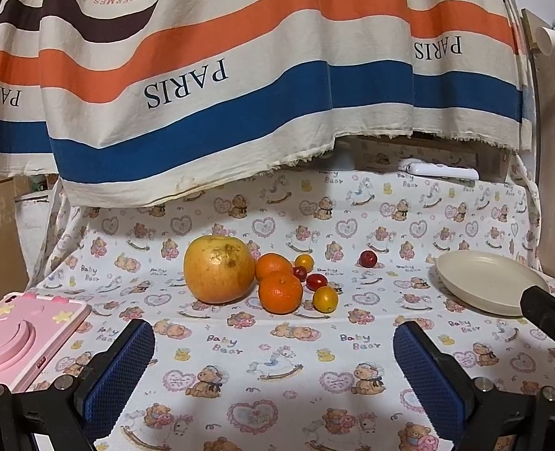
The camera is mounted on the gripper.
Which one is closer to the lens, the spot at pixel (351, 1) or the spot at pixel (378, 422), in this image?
the spot at pixel (378, 422)
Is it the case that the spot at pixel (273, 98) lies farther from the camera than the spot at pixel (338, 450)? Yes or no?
yes
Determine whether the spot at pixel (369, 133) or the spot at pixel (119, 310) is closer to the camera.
the spot at pixel (119, 310)
